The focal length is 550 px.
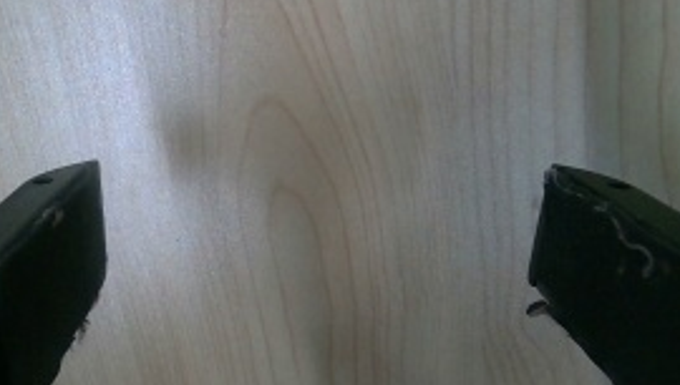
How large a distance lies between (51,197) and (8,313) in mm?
19

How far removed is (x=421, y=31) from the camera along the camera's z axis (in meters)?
0.13

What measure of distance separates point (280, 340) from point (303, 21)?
82 millimetres

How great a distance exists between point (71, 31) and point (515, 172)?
4.34 inches

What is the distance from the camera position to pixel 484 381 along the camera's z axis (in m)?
0.15

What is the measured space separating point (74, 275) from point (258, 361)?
77 mm

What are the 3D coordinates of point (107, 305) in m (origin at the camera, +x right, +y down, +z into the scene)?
(-0.061, 0.030, 0.137)

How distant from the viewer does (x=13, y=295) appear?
0.06m

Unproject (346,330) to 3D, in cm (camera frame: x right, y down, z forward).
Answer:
(0.1, 3.6, 14.7)

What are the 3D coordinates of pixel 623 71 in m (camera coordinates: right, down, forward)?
(0.065, -0.028, 0.135)

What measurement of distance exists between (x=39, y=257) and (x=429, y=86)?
9.3cm

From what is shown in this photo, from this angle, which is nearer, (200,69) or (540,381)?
(200,69)

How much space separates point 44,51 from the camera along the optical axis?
118 mm

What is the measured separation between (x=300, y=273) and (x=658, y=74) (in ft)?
0.32

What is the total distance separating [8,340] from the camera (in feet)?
0.20

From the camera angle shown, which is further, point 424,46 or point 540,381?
point 540,381

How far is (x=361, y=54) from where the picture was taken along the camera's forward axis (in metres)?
0.13

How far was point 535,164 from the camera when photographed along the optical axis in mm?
139

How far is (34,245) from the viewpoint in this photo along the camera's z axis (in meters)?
0.07

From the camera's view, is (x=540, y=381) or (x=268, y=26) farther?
(x=540, y=381)

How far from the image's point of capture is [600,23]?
131mm
